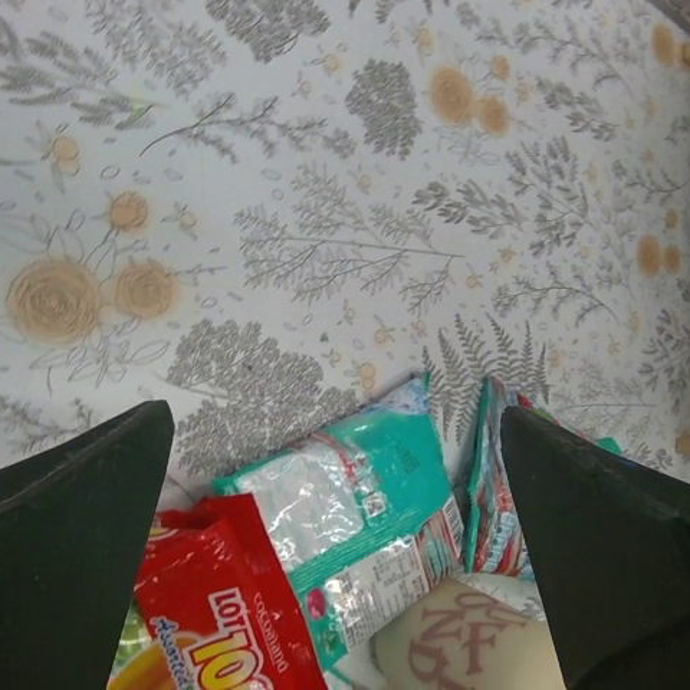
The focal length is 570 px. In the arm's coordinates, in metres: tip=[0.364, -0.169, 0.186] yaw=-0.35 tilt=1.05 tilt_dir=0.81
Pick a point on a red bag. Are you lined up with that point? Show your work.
Red bag: pixel (217, 604)
Where the gripper would land if lowered vertically: (154, 396)
Error right in the image ≈ 0.015 m
Error up in the image ≈ -0.091 m
Image right, in the arm's axes = (cos(yaw), sin(yaw)) = (cos(-0.35), sin(-0.35)) = (0.939, -0.343)
Image up, in the arm's axes = (-sin(yaw), cos(yaw)) = (0.343, 0.939)
Move = error right * image right + error up * image up = 0.015 * (0.939, -0.343) + (-0.091) * (0.343, 0.939) = (-0.017, -0.091) m
Target = tip + move = (0.364, -0.169) + (-0.017, -0.091) = (0.347, -0.260) m
Distance to move = sqrt((-0.017)^2 + (-0.091)^2) = 0.093 m
Lined up (within 0.02 m)? 0.093 >= 0.02, so no
